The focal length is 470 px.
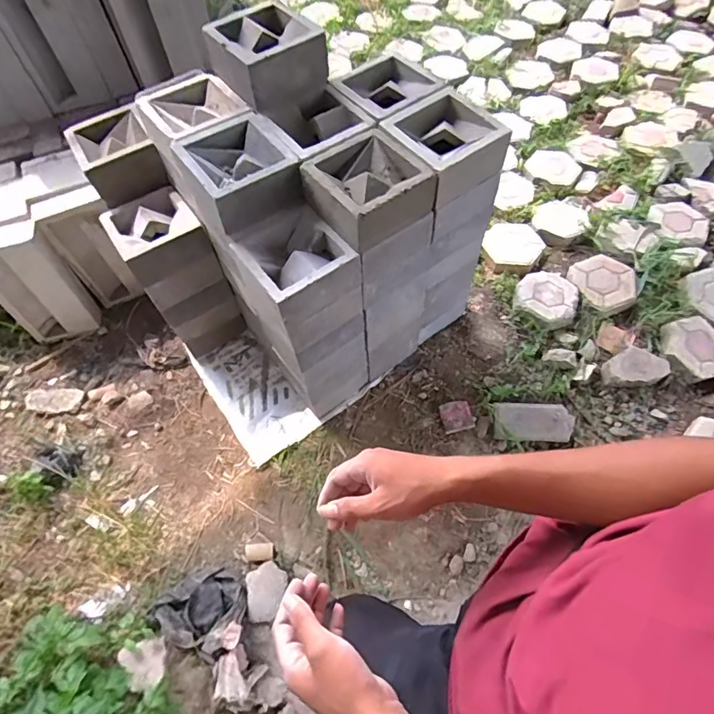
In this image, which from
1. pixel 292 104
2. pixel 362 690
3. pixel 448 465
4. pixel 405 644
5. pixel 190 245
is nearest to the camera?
pixel 362 690

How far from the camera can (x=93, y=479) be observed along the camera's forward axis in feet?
4.401

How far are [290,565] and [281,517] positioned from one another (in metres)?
0.123

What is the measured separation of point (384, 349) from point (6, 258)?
1.109 meters

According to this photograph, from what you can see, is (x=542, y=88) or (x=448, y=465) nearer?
(x=448, y=465)

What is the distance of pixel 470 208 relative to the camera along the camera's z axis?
1083mm

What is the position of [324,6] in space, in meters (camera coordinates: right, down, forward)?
(-0.157, -1.679, 2.252)

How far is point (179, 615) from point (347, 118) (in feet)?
4.010

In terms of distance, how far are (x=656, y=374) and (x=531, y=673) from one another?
138.3cm

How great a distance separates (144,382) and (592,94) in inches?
87.98

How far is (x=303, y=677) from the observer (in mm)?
391

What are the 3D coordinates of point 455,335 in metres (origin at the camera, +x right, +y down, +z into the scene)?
(0.322, -0.071, 1.530)

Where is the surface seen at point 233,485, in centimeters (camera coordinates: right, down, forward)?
(-35.3, 36.6, 134.0)

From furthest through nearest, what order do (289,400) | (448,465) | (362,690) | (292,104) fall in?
(289,400) → (292,104) → (448,465) → (362,690)

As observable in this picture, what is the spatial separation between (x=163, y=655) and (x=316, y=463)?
0.569 metres

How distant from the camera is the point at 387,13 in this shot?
7.301 ft

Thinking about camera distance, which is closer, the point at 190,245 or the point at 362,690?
the point at 362,690

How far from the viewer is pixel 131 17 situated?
4.387 feet

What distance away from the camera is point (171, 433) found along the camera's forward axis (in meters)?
1.442

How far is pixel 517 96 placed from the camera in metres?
2.085

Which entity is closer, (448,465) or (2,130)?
(448,465)

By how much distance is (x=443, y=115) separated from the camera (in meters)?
1.007

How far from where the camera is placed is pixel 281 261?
3.374 feet
